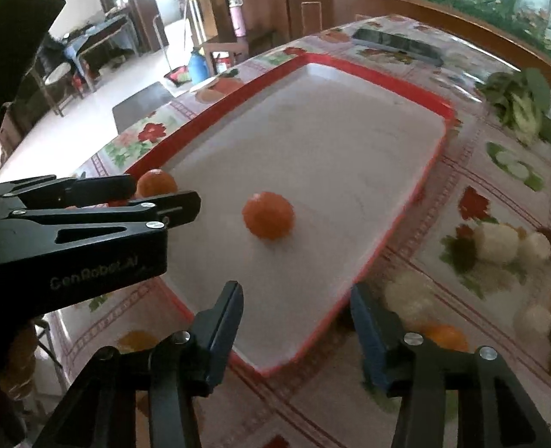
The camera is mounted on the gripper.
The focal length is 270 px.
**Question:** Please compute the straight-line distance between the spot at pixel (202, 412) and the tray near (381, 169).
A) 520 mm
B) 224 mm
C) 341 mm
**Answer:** B)

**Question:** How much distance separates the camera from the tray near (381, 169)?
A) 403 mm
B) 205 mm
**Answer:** B)

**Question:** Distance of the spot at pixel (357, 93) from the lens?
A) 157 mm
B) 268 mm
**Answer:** B)

